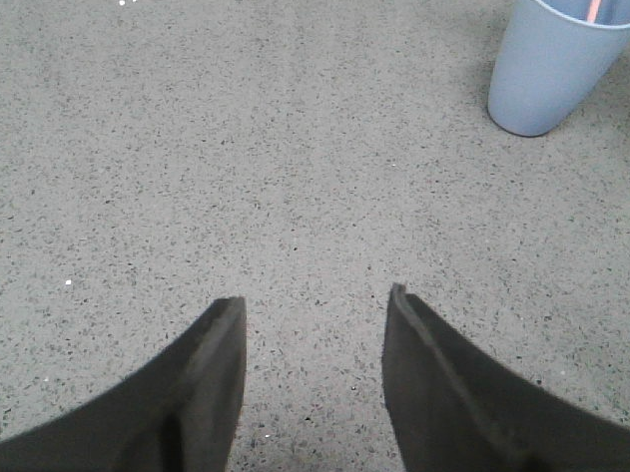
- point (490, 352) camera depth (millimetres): 281
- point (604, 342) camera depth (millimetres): 289
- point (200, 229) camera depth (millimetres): 313
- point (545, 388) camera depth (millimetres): 270
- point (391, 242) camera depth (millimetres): 317
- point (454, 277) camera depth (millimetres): 307
